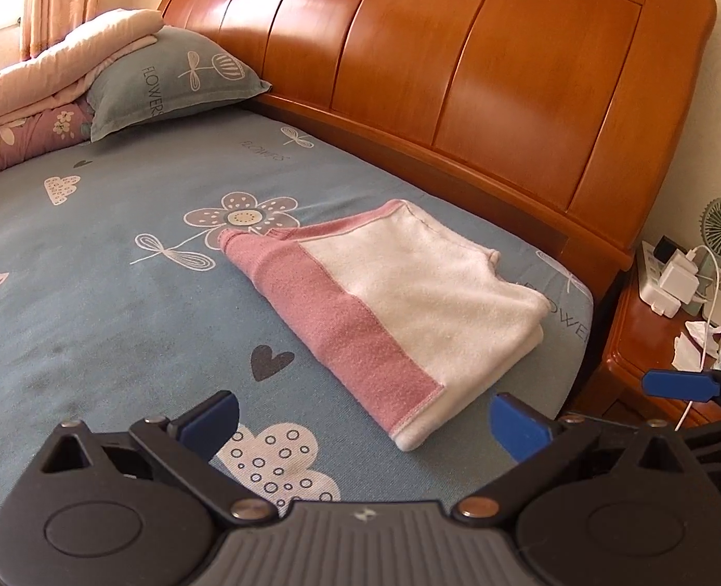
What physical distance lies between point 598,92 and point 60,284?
29.42 inches

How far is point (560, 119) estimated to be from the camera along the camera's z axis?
1.592 feet

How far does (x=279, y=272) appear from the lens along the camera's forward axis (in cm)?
34.4

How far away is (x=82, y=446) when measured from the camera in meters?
0.069

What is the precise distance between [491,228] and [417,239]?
8.25 inches

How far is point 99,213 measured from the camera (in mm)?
451

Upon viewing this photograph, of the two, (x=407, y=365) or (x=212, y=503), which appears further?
(x=407, y=365)

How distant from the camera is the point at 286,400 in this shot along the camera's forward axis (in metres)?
0.296

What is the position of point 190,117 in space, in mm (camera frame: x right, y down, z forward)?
(-405, -421, 796)

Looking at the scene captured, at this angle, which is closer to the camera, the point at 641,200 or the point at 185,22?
the point at 641,200

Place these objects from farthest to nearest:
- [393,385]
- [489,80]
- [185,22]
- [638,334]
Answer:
[185,22] → [489,80] → [638,334] → [393,385]

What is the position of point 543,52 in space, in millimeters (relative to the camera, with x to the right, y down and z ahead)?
(281, -375, 468)

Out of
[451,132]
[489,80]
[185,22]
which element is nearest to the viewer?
[489,80]

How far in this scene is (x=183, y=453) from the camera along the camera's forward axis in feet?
0.249

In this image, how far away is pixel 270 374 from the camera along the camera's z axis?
312 millimetres

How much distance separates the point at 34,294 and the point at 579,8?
840 mm

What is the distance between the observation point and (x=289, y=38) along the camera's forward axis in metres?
0.747

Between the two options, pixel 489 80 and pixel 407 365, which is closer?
pixel 407 365

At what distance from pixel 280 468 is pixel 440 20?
0.697 metres

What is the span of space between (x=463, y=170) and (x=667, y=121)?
1.134 feet

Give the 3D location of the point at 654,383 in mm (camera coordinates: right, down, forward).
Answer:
(191, 57, 194)

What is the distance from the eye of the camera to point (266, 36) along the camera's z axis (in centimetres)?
78.9

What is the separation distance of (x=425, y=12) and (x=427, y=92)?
6.42 inches
